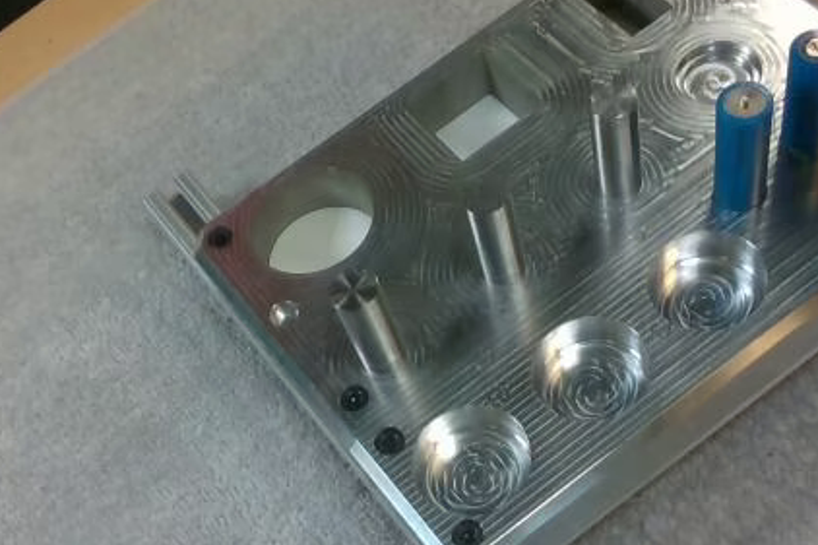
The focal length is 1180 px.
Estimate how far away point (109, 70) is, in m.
0.60
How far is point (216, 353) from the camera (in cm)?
50.6
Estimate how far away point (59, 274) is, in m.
0.54
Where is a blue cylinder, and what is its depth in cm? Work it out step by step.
Position in the image: (745, 103)
Edge pixels: (717, 147), (769, 149)
Size in the image = √((769 - 717)² + (149 - 147)²) = 52 px
Real size ≈ 1.8 cm
Depth = focal length · real size / size in the image = 1180 · 1.8 / 52 = 40.8 cm
